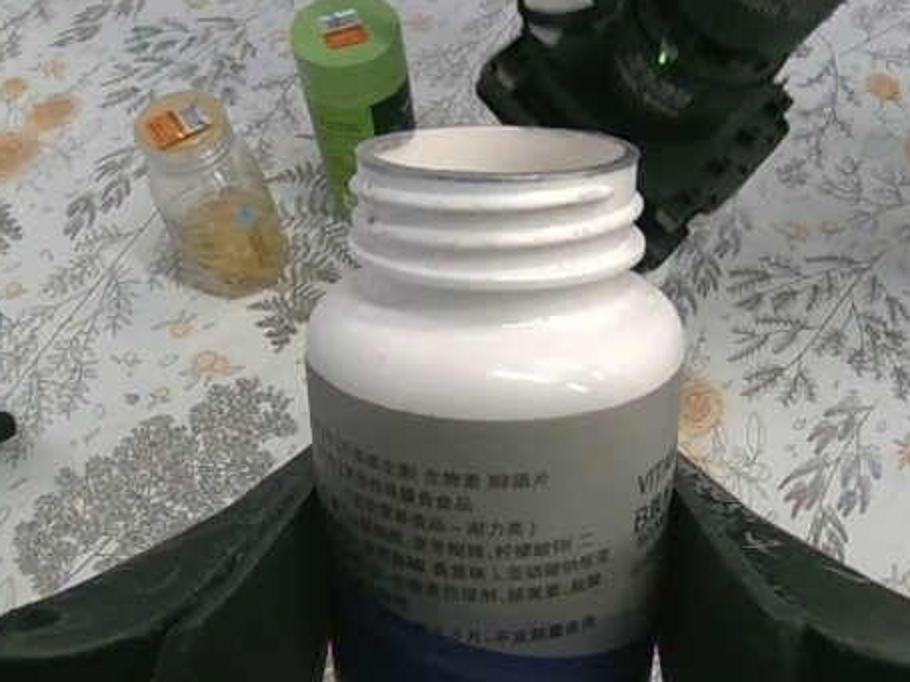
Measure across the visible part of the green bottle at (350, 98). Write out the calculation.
Real span ≈ 4.7 cm
Endpoints: (308, 109), (409, 84)
Apparent span = √((409 - 308)² + (109 - 84)²) = 104 px
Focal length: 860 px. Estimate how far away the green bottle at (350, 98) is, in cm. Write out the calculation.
Depth = focal length × real span / apparent span = 860 × 4.7 / 104 = 38.9 cm
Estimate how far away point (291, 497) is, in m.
0.114
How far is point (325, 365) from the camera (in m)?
0.101
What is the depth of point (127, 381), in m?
0.409
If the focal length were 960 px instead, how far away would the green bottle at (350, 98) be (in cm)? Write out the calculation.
Depth = focal length × real span / apparent span = 960 × 4.7 / 104 = 43.4 cm
